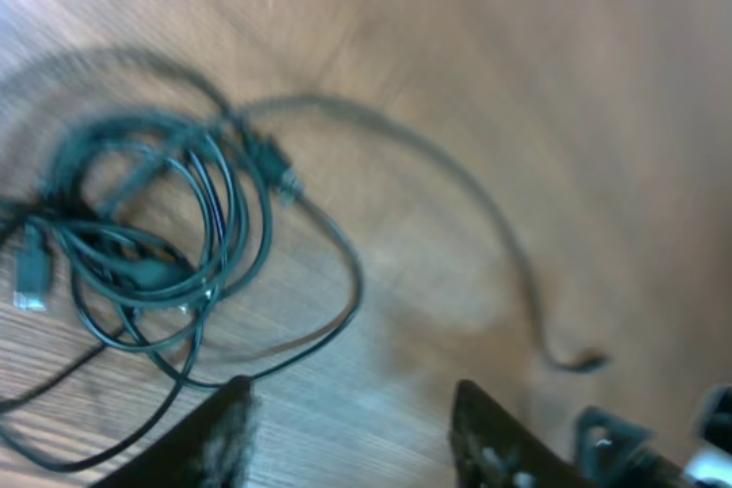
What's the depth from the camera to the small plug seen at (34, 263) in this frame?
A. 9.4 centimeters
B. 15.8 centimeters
B. 15.8 centimeters

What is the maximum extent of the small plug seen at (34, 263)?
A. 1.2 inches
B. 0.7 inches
A. 1.2 inches

